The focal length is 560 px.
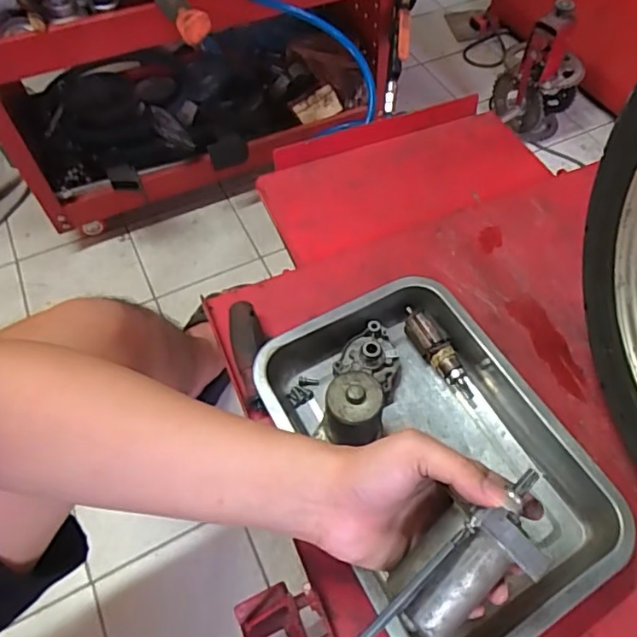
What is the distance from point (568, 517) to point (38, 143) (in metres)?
1.11

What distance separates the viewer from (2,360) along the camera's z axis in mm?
364

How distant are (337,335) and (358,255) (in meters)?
0.14

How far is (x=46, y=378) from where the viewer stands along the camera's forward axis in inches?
14.28

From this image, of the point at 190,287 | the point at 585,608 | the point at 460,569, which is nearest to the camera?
the point at 460,569

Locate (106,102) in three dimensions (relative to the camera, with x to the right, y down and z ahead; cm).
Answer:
(-43.5, -44.9, 118.6)

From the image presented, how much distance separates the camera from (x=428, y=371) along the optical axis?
568 millimetres

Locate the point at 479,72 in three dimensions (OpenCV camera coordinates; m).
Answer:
(0.432, -0.661, 1.437)

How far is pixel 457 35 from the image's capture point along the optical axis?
5.097 ft

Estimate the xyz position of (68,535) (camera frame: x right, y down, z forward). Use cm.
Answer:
(-22.7, 19.8, 56.2)

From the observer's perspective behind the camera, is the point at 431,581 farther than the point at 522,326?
No

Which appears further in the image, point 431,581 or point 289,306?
point 289,306

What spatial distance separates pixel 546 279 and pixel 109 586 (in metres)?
0.69

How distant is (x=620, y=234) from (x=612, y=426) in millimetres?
186

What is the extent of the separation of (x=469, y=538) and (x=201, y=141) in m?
0.94

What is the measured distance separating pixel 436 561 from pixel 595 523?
20.5cm

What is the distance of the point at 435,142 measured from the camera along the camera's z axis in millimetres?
768

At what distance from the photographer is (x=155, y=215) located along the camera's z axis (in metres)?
1.16

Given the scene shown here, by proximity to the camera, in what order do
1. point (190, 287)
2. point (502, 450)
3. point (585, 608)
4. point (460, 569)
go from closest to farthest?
point (460, 569) → point (585, 608) → point (502, 450) → point (190, 287)

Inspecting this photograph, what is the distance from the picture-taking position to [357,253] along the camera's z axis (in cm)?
67.3

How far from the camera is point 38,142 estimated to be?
1124 mm

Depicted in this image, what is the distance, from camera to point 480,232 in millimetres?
663

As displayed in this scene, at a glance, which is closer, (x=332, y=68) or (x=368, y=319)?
(x=368, y=319)
